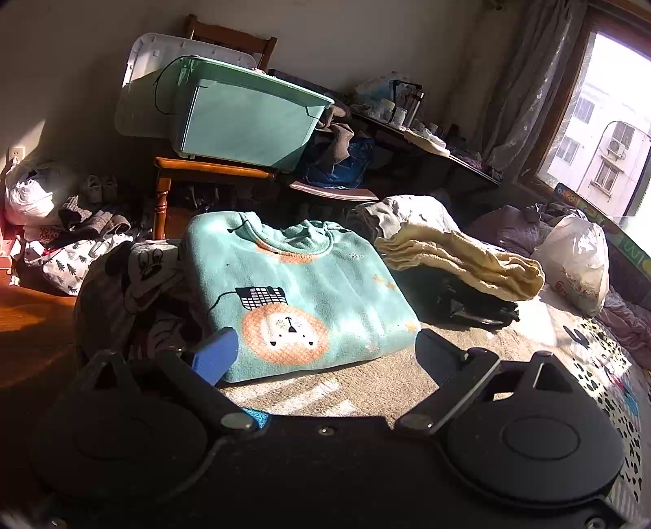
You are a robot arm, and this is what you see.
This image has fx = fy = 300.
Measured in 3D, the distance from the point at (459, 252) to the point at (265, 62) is 113.5 cm.
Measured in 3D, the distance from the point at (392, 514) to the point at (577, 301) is 119.5 cm.
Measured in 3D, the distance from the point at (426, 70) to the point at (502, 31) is 72.3 cm.
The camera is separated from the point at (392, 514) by 3.7 cm.
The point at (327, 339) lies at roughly 23.5 cm from the camera.
